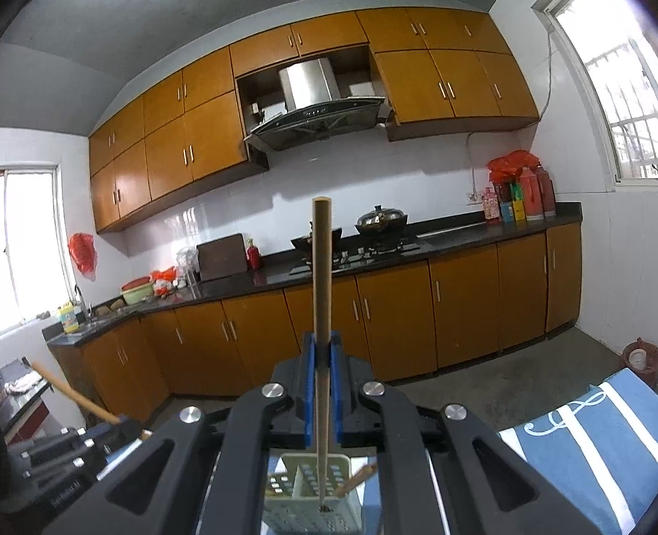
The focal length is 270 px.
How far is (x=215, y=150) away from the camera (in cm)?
145.8

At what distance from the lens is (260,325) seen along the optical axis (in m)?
1.42

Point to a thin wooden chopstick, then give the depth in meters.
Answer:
(323,293), 0.098 meters

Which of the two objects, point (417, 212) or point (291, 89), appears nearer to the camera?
point (291, 89)

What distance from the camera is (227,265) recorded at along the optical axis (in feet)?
6.28

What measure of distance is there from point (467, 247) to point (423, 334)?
52.2 cm

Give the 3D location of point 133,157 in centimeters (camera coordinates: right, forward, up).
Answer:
(-149.2, 151.5, 85.8)

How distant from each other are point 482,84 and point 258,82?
151.5cm

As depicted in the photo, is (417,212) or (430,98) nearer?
(430,98)

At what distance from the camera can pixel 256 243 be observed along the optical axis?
193.1 centimetres

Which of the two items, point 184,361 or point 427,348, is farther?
point 184,361

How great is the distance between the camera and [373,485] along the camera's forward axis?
0.30 metres

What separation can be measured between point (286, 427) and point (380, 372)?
1506 mm

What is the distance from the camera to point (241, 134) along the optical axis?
142.6cm

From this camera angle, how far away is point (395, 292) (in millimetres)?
1325

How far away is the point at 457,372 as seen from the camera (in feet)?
4.55

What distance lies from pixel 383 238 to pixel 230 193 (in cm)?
119.9

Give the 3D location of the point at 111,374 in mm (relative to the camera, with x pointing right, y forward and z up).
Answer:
(-1350, 1136, -655)
